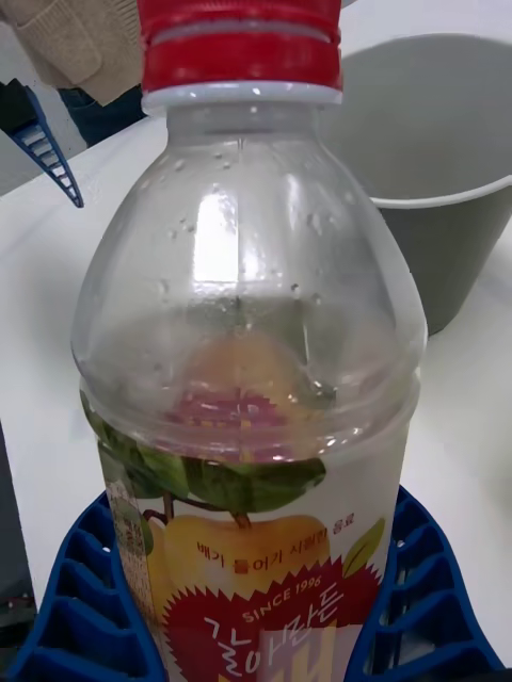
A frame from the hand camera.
How far is the point at (38, 399) from me, looking through this camera, in meters? Answer in JSON.
=> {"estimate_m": 0.529}
Which is the more faraway one, the point at (35, 403) or the point at (21, 70)? Answer in JSON.
=> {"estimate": "point at (21, 70)"}
Checking: how far is the point at (489, 313) from my camera right now, in meters? Answer in JSON.
=> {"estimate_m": 0.460}
How far does the point at (356, 90) lie from the point of view of this shot, in meters? Answer in JSON.
=> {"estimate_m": 0.383}
What's the depth to the point at (436, 182), in meters? Answer in JSON.
=> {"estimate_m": 0.444}
is the camera less than 0.18 m away from the point at (467, 245)
Answer in JSON.
=> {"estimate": false}
